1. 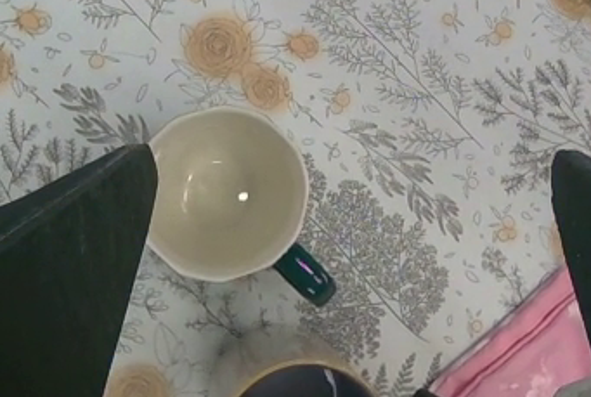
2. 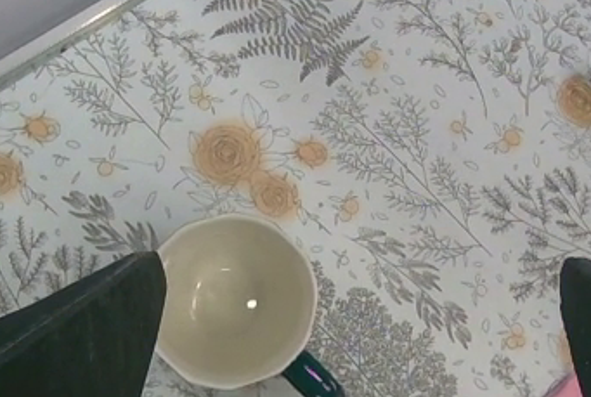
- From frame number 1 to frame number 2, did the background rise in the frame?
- No
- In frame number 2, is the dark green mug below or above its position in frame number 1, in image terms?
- Below
